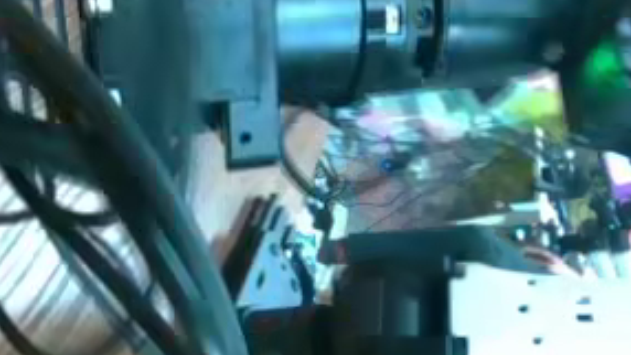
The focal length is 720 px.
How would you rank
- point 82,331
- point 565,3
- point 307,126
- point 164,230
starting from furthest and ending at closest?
1. point 307,126
2. point 82,331
3. point 565,3
4. point 164,230

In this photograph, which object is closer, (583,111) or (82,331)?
(583,111)

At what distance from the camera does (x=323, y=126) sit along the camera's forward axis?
2.452ft

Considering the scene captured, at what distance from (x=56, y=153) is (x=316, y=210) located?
54.8cm

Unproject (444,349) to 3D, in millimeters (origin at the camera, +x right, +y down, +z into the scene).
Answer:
(65, 88, 384)

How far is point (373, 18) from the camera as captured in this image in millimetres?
197

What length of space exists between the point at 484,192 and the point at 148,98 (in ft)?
7.816

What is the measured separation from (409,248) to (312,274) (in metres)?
0.170

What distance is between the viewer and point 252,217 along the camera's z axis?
1.874ft

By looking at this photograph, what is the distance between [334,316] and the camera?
0.427 meters

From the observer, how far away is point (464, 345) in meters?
0.385

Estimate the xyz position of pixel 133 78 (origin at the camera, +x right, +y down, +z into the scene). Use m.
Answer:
(-0.040, -0.022, 0.154)

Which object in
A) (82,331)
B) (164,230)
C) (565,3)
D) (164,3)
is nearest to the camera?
(164,230)

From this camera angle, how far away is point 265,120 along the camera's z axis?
0.173 m

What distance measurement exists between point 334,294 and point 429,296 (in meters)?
0.058

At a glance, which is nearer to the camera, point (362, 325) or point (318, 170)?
point (362, 325)

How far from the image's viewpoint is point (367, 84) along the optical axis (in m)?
0.209

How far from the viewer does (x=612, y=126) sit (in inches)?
8.40

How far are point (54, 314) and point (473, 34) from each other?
10.38 inches

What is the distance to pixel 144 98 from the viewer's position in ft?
0.504

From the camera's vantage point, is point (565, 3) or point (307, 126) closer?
point (565, 3)

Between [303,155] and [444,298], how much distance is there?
310mm

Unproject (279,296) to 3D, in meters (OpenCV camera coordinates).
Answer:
(-0.028, 0.087, 0.531)
